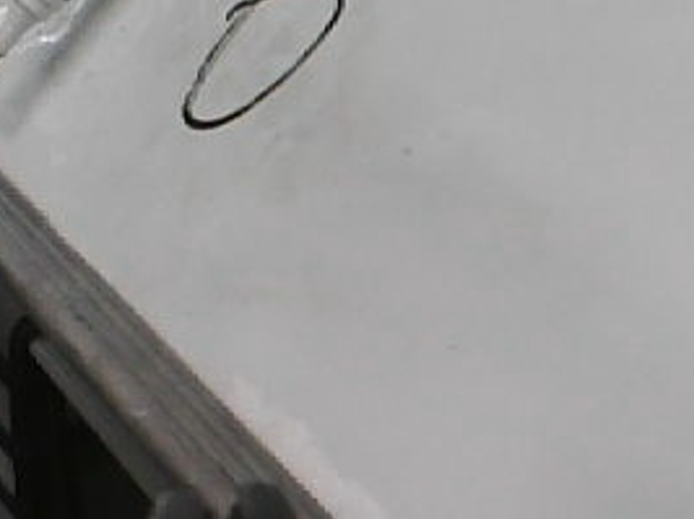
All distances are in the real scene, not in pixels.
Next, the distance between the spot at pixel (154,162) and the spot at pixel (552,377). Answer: 5.0 inches or so.
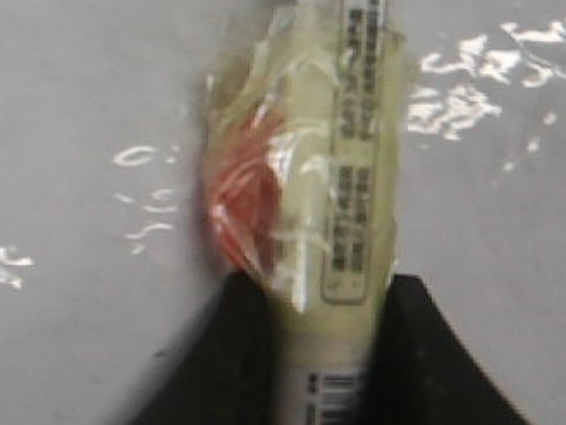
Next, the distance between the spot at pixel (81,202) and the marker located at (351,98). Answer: 1.6 inches or so.
